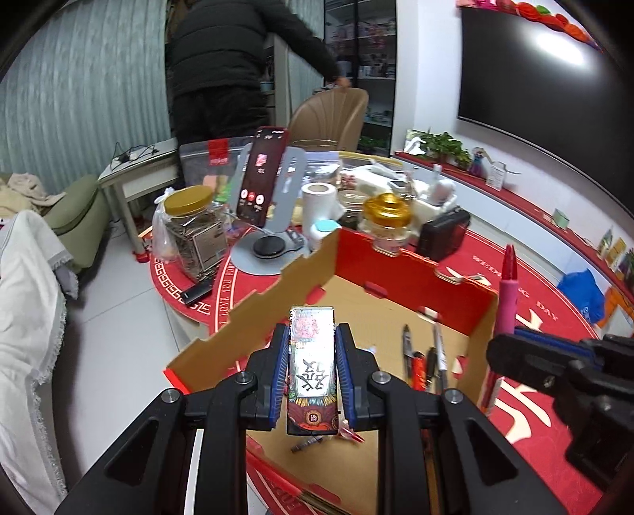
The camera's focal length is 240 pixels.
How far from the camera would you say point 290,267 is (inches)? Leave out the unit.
11.1
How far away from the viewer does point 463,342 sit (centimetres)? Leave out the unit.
28.7
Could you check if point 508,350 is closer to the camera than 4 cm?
no
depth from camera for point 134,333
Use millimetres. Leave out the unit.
780
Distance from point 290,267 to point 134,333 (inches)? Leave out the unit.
35.3
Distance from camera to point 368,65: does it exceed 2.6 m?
no
